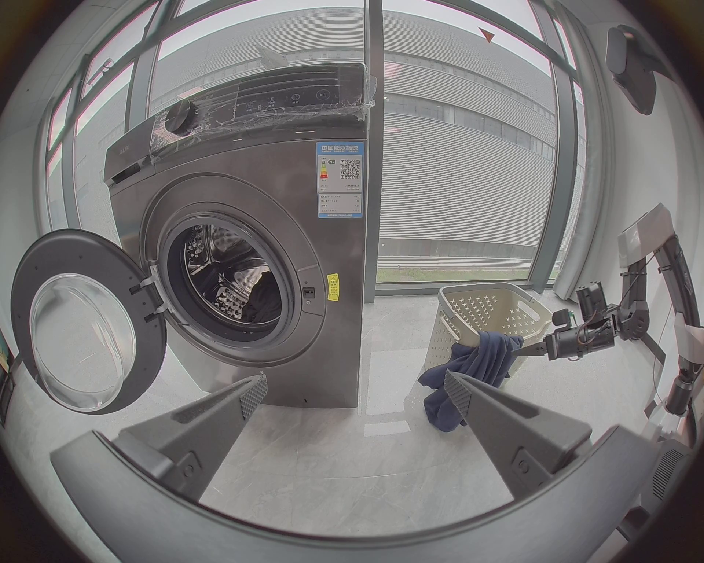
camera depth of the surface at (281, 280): 0.333 m
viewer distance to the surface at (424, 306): 1.099 m
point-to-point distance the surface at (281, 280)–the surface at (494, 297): 0.761 m
